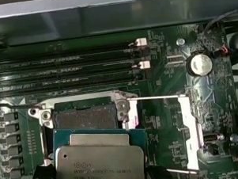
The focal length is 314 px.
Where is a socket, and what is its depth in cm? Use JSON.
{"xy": [85, 117], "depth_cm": 28.8}
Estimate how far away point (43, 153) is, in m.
0.28
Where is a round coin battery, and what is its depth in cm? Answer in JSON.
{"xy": [199, 64], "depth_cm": 28.9}
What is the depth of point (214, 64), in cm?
29.4
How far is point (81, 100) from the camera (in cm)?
29.2
